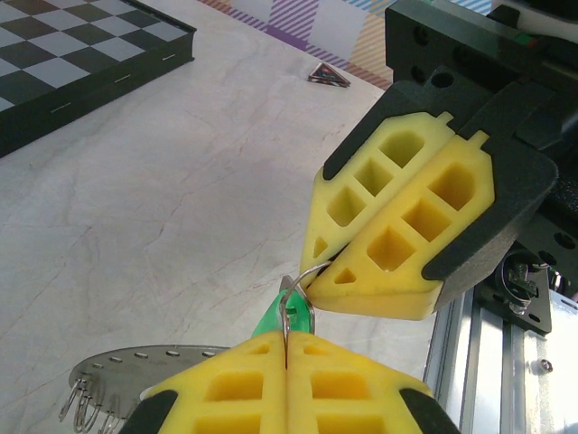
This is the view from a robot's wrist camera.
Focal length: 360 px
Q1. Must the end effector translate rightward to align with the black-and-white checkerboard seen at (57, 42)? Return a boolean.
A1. false

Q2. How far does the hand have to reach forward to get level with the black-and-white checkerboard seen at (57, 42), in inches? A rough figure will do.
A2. 13in

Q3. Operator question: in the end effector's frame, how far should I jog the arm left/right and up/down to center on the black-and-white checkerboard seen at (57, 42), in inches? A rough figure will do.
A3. left: 9in, then up: 3in

